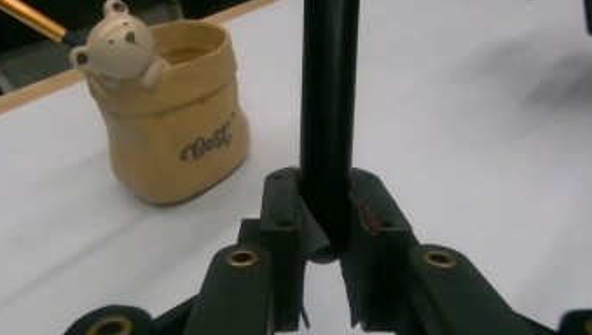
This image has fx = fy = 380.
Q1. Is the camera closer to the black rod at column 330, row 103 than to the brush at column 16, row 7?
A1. Yes

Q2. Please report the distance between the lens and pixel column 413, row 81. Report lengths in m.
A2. About 0.308 metres from the camera.

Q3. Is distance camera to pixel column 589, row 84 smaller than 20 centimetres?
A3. No

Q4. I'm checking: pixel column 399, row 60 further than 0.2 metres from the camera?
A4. Yes

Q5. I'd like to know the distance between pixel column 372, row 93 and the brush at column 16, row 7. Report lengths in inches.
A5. I get 8.9 inches.

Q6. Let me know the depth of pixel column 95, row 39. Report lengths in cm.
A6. Its depth is about 15.2 centimetres.

